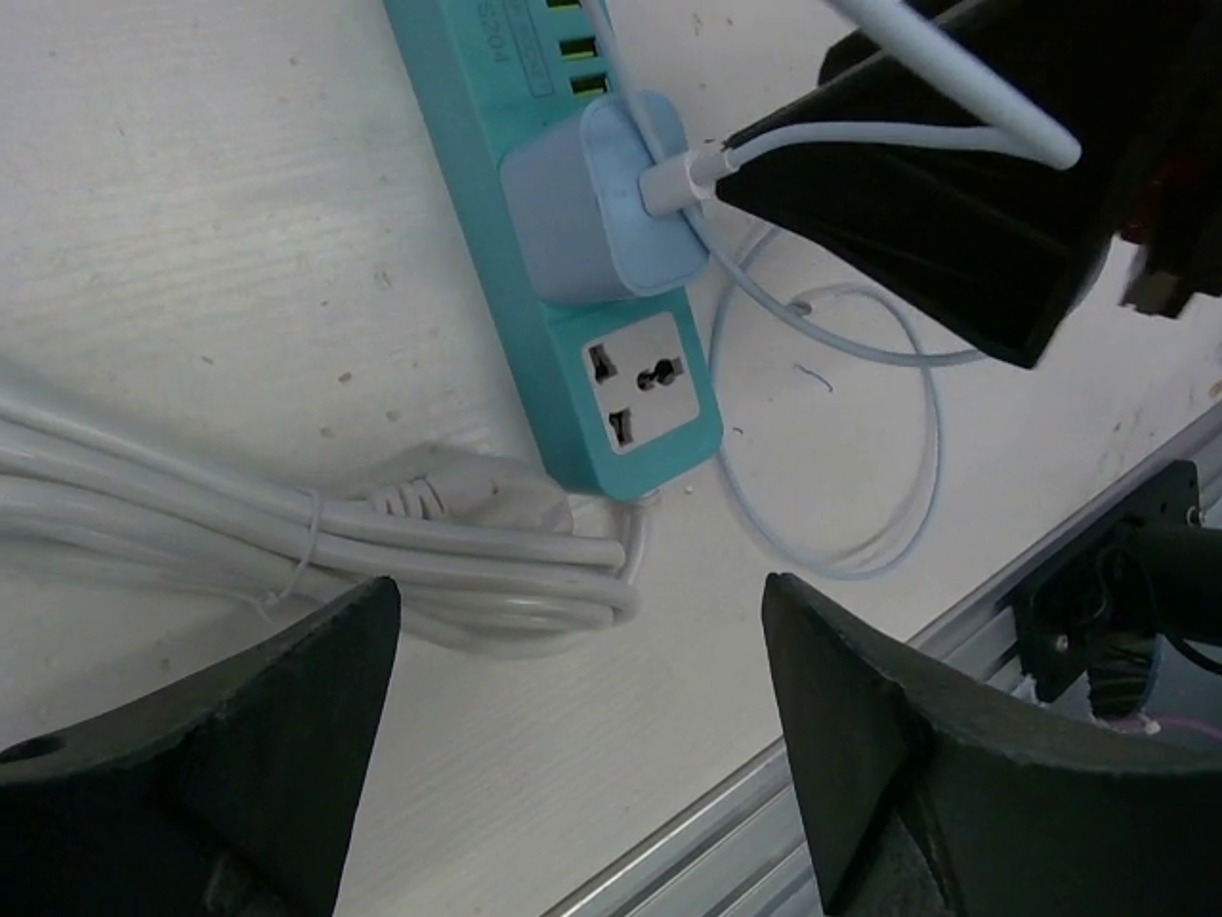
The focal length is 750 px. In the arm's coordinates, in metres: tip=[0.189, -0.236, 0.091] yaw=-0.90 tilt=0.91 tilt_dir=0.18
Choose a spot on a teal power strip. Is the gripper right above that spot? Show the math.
Teal power strip: at (613, 381)
Where the gripper would land: (484, 547)
Error right in the image ≈ 0.039 m
Error up in the image ≈ 0.043 m
Image right, in the arm's axes = (cos(yaw), sin(yaw)) = (cos(-0.90), sin(-0.90)) = (0.622, -0.783)
Image up, in the arm's axes = (-sin(yaw), cos(yaw)) = (0.783, 0.622)
Move = error right × image right + error up × image up = 0.039 × (0.622, -0.783) + 0.043 × (0.783, 0.622) = (0.058, -0.004) m
Target = tip + move = (0.189, -0.236) + (0.058, -0.004) = (0.247, -0.240) m
Distance to move = √(0.058² + (-0.004)²) = 0.058 m
Lined up (within 0.02 m)? 0.058 ≥ 0.02, so no
